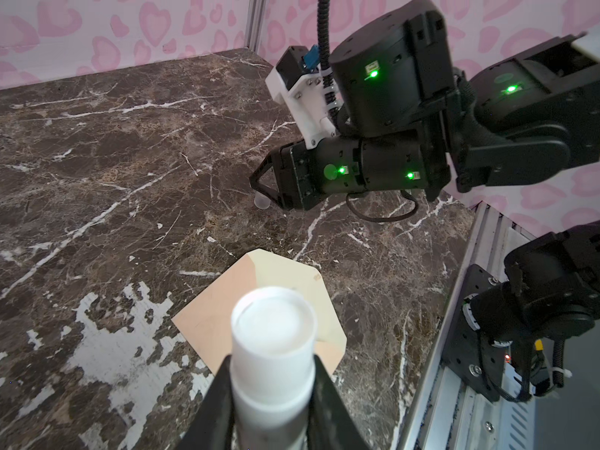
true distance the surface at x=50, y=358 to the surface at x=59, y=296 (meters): 0.056
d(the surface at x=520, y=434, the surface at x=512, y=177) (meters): 0.315
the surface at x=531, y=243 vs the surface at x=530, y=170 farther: surface at x=531, y=243
